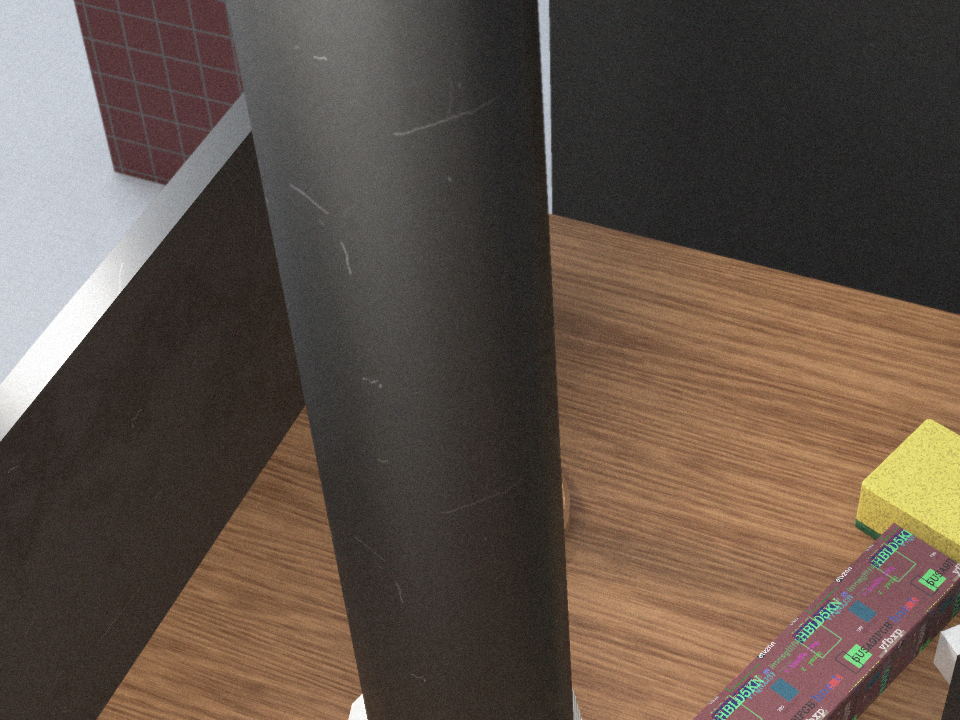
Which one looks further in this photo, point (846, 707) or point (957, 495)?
point (957, 495)

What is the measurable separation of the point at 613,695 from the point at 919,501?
20.2 centimetres

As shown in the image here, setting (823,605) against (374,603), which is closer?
(374,603)

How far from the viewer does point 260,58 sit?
1.542 ft

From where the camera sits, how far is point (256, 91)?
0.485m

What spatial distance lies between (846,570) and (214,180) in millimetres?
394

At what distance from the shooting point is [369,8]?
44.3 centimetres

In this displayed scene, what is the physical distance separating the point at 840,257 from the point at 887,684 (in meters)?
0.590

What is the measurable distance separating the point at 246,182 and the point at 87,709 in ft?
0.958

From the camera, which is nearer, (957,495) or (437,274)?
(437,274)

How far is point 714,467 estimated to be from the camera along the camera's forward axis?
107.5 cm

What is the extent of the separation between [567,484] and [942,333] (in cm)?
26.9

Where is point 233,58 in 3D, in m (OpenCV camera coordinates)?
(-0.317, -0.387, 2.321)

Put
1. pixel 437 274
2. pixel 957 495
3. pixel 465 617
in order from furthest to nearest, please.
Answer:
pixel 957 495 → pixel 465 617 → pixel 437 274

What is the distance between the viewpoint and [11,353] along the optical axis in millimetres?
2327

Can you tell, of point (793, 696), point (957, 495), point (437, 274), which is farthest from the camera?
point (957, 495)

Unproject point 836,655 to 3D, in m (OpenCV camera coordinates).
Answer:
(0.184, 0.152, 0.933)

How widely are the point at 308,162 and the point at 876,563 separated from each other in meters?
0.575

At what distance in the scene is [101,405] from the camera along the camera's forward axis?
88.5 cm

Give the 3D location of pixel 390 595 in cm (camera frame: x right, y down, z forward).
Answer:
(-3.1, 8.1, 62.1)

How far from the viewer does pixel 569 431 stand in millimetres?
1100

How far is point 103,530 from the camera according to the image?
92.0 centimetres

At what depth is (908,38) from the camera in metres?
1.317
